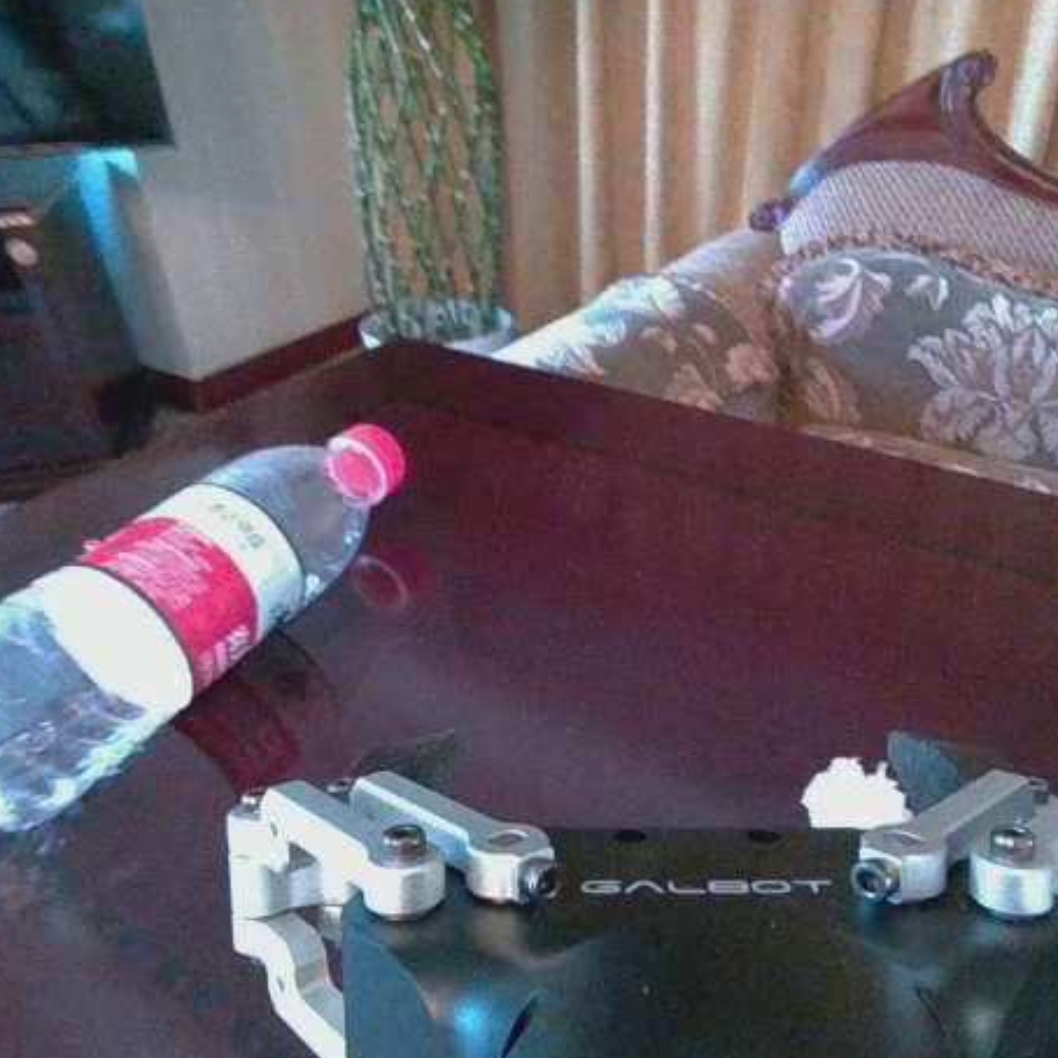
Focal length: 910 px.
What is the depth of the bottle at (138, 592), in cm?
30.5
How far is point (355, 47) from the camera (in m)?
1.714
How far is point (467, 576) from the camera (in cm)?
39.4
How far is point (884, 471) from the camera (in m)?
0.459
